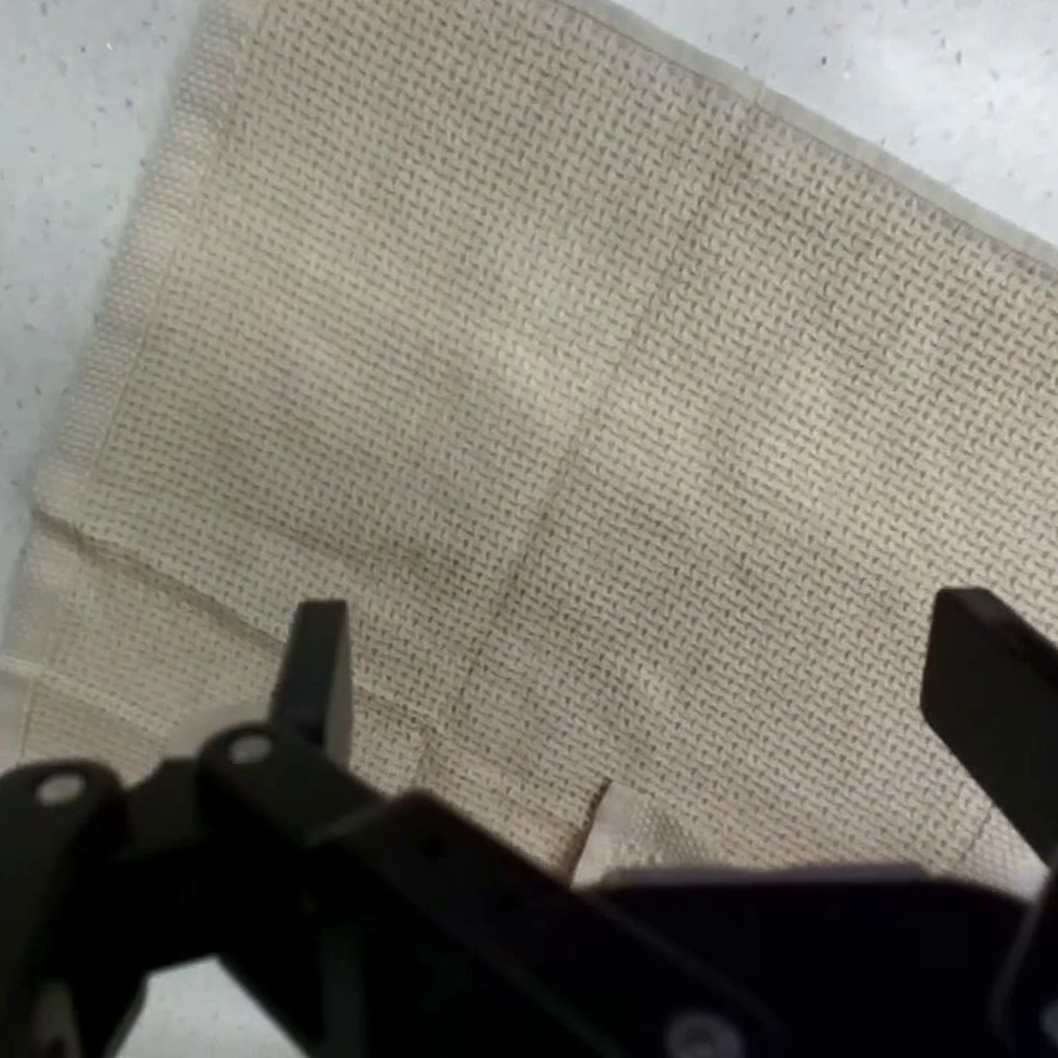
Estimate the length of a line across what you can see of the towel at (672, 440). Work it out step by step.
Actual size ≈ 23.4 cm
Edges: (623, 792), (725, 67)
Apparent size = sqrt((725 - 623)^2 + (792 - 67)^2) = 732 px
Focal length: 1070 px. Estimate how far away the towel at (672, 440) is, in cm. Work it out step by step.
Distance from the camera = focal length * actual size / apparent size = 1070 * 23.4 / 732 = 34.2 cm
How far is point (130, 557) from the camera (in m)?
0.366
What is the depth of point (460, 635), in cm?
36.3
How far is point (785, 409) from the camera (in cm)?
32.9
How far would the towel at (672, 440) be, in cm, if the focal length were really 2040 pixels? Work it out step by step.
Distance from the camera = focal length * actual size / apparent size = 2040 * 23.4 / 732 = 65.2 cm
